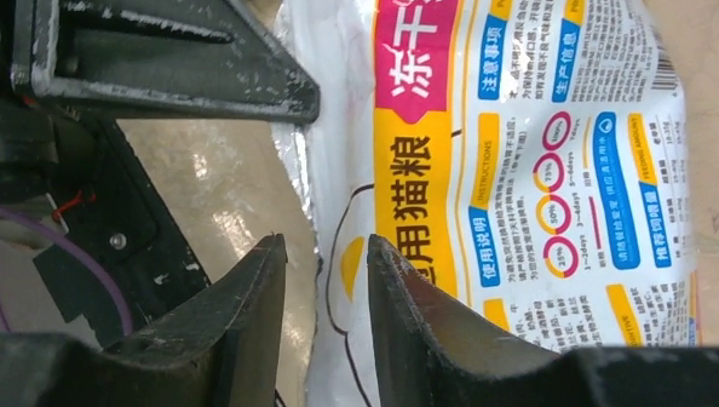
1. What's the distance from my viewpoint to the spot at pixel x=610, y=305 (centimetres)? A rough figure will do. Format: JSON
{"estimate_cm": 26}
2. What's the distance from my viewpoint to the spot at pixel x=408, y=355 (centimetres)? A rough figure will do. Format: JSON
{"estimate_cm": 8}
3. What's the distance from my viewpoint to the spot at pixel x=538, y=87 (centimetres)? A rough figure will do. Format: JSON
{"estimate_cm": 22}
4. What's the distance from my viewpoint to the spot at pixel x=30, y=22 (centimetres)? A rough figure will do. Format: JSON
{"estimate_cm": 13}
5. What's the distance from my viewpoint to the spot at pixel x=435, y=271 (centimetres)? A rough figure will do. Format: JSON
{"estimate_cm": 21}
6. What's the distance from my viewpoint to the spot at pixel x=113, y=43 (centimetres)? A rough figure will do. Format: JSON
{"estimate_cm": 14}
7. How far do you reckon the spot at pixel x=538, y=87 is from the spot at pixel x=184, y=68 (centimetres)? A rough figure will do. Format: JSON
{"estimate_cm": 15}
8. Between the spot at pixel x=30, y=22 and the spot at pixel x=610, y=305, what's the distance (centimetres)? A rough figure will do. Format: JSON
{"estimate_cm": 26}
